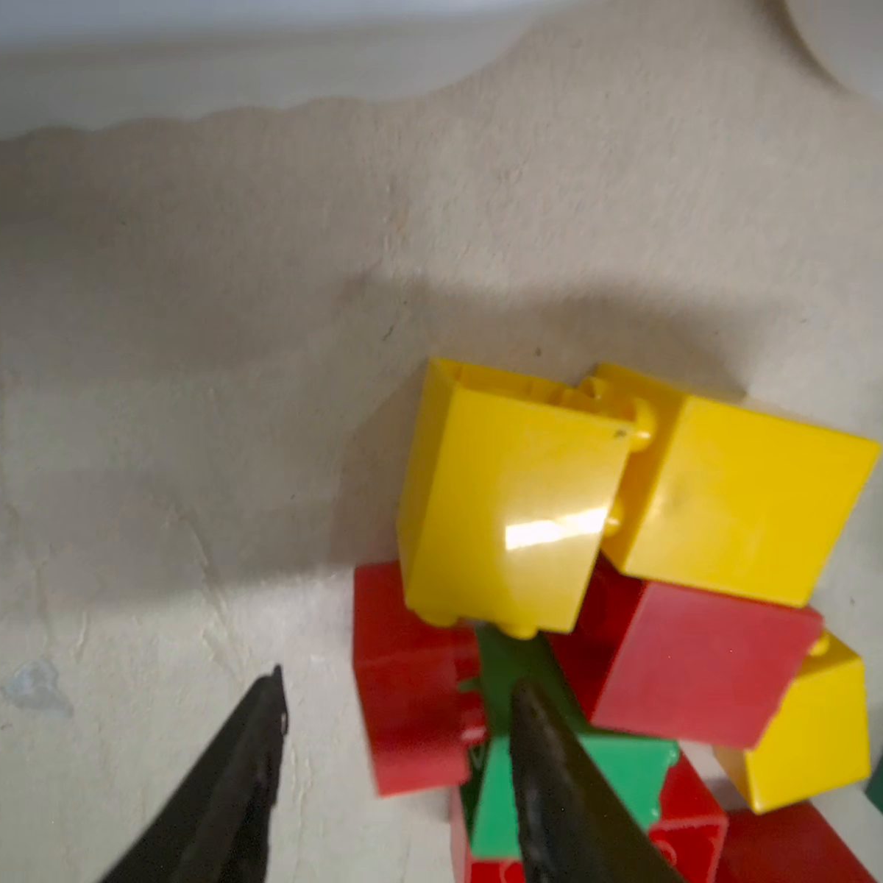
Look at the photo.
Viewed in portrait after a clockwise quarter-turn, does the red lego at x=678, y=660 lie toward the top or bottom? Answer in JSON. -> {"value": "bottom"}
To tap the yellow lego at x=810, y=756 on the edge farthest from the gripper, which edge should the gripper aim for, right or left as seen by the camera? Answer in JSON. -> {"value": "right"}
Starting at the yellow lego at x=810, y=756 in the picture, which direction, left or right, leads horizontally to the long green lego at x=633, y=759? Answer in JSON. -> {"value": "left"}
